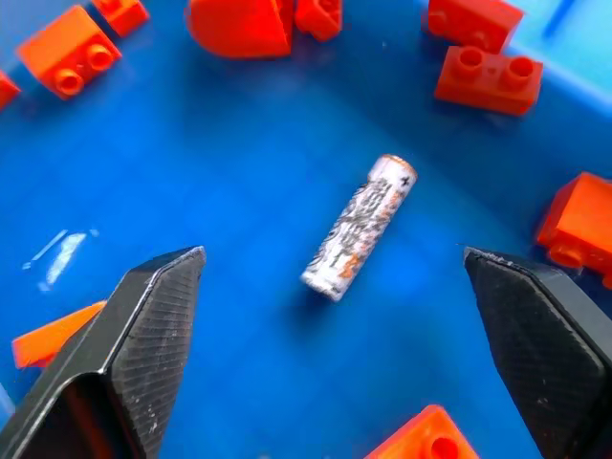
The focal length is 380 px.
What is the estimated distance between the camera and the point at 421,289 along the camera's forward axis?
118 millimetres

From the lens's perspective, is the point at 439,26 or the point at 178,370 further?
the point at 439,26

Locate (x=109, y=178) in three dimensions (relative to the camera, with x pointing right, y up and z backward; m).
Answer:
(-0.074, 0.020, -0.145)

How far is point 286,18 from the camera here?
0.474 ft

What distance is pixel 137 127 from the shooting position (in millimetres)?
150

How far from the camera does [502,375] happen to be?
0.083 m

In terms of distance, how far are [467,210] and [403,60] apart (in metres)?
0.063

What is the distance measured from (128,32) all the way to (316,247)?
0.421 feet

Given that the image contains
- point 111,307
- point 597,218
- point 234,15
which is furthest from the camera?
point 234,15

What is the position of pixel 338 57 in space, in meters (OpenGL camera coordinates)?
(0.015, 0.067, -0.147)

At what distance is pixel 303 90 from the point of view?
0.477ft

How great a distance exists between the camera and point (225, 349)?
0.119 meters

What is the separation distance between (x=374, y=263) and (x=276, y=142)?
5.7 cm

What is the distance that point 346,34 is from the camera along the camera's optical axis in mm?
149

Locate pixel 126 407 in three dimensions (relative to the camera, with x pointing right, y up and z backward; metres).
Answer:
(-0.028, -0.029, -0.060)

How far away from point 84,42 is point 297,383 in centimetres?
15.2

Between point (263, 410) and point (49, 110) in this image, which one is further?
point (49, 110)

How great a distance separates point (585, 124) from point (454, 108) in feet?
0.141

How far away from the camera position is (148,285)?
7.2 cm

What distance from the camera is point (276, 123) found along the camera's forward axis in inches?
5.63

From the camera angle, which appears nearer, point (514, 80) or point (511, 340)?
point (511, 340)

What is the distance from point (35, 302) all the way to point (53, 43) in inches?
3.99

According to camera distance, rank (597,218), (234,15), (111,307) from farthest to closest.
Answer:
(234,15), (597,218), (111,307)
